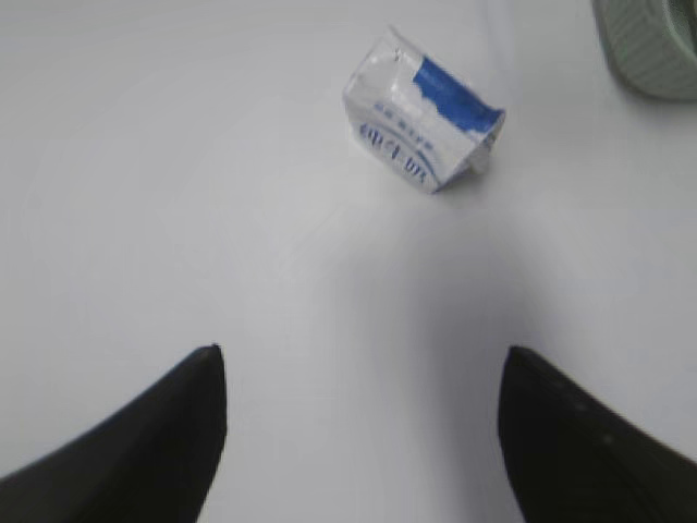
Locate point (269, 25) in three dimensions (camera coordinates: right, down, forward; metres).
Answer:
(-0.052, -0.140, 0.343)

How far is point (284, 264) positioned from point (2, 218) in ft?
0.643

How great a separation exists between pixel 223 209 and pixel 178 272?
5.2 centimetres

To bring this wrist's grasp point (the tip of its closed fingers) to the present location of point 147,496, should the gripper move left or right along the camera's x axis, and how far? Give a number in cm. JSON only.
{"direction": "left", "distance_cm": 3.3}

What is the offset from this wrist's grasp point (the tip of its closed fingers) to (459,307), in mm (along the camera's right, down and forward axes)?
(66, 7, 217)

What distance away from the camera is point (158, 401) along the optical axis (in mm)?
92

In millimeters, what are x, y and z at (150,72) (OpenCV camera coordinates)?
(-131, -113, 352)

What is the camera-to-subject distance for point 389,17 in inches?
13.21

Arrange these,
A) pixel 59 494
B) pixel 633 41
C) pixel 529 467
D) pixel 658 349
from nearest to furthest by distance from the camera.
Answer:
pixel 59 494 < pixel 529 467 < pixel 633 41 < pixel 658 349

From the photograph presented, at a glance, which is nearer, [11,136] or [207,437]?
[207,437]

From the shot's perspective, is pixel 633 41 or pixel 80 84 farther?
pixel 80 84

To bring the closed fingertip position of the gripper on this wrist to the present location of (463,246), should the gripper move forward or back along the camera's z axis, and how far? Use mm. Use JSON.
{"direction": "forward", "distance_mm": 216}

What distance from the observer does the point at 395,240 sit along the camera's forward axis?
340mm

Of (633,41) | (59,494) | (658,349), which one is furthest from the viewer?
(658,349)

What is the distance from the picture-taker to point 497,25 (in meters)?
0.329

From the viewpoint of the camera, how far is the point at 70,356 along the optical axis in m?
0.364

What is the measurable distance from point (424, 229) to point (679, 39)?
0.531 feet

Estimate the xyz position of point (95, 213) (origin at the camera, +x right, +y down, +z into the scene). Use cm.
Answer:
(-17.1, -2.2, 35.9)

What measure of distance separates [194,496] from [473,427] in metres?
0.267

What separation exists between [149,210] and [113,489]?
1.011 ft

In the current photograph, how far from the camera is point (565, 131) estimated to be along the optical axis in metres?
0.328

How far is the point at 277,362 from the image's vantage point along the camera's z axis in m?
0.350

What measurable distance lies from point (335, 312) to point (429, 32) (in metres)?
0.185

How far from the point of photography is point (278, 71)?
1.127 ft

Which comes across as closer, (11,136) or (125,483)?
(125,483)

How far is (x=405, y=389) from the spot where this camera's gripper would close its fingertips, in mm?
233

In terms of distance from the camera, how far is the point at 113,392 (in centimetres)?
36.2
